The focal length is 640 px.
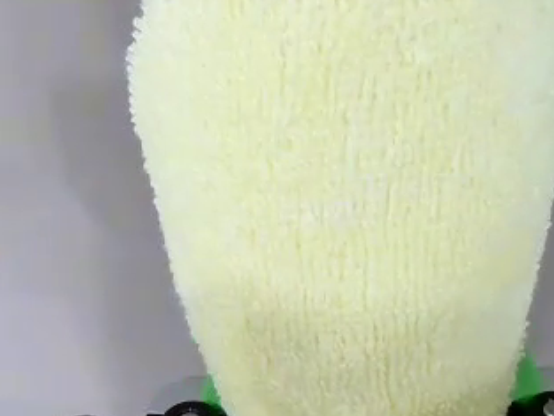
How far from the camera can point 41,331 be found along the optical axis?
190mm

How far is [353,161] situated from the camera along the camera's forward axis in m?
0.083

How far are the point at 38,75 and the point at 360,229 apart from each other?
0.111 metres

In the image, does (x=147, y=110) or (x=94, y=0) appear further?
(x=94, y=0)

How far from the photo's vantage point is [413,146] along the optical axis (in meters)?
0.082

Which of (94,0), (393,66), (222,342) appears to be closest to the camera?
(393,66)

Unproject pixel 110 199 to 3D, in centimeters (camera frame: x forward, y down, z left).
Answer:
(17.1, -0.2, 4.5)

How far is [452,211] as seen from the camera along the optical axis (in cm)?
8.5

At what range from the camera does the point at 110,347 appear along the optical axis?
0.190 m

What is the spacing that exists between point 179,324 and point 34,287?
46mm

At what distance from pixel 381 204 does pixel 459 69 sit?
0.81 inches

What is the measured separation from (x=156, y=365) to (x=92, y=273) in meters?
0.035

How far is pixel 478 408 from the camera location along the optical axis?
10.0 cm

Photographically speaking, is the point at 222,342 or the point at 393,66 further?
the point at 222,342

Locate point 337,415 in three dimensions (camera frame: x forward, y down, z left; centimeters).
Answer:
(9.9, 3.3, -0.9)

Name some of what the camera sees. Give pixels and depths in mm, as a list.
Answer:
- yellow towel (354,128): 81 mm

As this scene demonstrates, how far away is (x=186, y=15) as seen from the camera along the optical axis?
8.2 cm

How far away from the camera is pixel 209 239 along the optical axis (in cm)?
9.3
